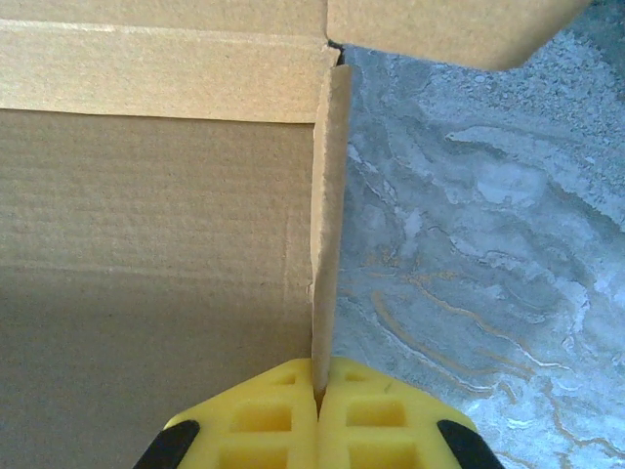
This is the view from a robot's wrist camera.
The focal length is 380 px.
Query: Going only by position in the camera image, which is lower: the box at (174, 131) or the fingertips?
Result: In the camera image, the fingertips appear lower than the box at (174, 131).
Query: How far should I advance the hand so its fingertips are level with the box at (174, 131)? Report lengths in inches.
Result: 1.9 in along the approach axis.
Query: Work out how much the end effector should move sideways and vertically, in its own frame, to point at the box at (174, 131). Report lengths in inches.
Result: The gripper should go 1.7 in to the left and 2.0 in up.
